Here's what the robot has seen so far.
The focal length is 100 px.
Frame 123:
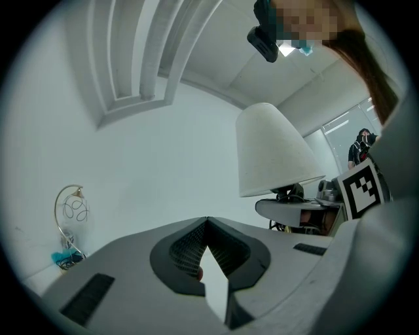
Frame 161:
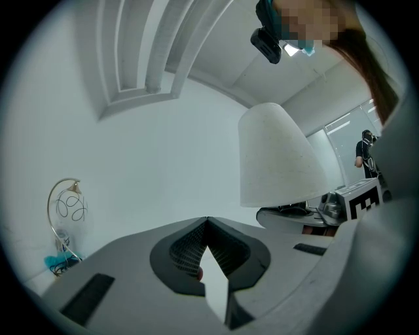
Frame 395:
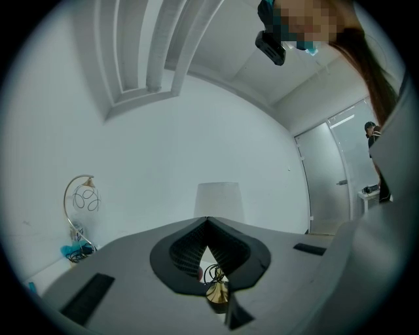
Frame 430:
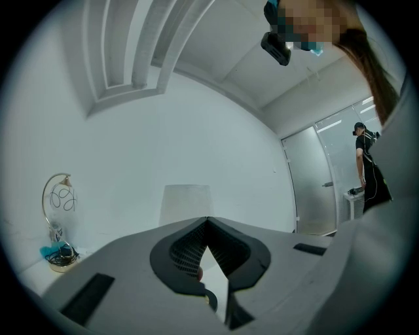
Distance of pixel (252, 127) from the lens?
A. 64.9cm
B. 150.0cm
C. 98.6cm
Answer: B
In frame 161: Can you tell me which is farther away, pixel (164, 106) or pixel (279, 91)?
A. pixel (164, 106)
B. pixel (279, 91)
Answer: B
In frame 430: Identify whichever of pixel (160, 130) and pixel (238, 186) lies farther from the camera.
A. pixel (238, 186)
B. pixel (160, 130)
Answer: A
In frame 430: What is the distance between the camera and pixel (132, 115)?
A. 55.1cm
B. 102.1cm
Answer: A
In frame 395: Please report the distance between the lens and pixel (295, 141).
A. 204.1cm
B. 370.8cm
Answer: A
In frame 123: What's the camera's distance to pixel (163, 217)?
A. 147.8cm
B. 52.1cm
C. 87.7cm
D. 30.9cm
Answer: B
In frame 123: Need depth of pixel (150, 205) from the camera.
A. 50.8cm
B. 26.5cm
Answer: A
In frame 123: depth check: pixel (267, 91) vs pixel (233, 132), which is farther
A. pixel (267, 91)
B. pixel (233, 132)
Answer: A
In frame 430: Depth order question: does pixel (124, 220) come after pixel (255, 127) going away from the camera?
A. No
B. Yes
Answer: A
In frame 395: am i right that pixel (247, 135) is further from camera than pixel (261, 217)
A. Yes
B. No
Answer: A
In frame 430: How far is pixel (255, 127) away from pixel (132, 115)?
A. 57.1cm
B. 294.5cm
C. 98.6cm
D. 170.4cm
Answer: D
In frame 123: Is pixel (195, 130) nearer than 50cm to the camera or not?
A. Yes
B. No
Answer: B
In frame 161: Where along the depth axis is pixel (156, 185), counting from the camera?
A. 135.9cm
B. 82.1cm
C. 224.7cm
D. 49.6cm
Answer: D
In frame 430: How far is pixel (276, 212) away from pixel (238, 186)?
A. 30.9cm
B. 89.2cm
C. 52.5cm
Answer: B
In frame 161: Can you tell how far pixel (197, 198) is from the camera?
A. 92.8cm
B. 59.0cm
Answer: B
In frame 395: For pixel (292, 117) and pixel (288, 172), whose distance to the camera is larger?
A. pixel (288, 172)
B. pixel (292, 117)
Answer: B
